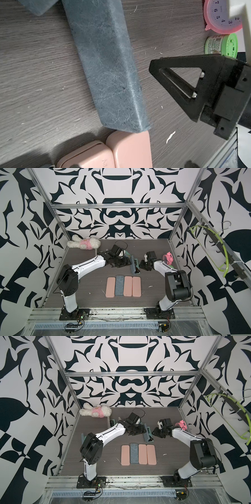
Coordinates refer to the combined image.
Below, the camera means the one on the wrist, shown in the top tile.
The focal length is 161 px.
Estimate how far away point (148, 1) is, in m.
0.276
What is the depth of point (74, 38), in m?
0.187
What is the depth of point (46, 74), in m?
0.186
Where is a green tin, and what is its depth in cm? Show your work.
Pixel: (221, 45)
Opposite edges: (205, 42), (237, 46)
Size in pixels = √((237 − 205)² + (46 − 42)²) = 32 px
True size ≈ 7.9 cm
Distance from the camera = focal length × true size ÷ size in pixels = 161 × 7.9 ÷ 32 = 39.7 cm
